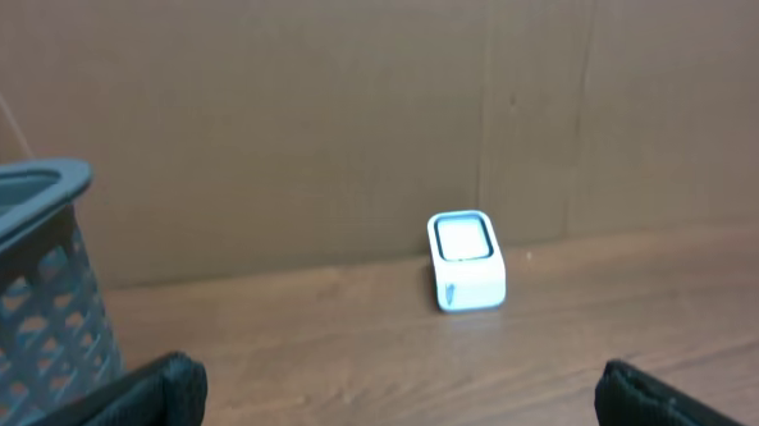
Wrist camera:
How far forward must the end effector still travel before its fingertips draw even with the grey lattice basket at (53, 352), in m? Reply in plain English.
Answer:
Approx. 0.133 m.
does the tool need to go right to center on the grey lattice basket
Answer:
no
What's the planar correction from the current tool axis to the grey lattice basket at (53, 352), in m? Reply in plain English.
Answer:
You'd move 0.222 m left and 0.115 m down.
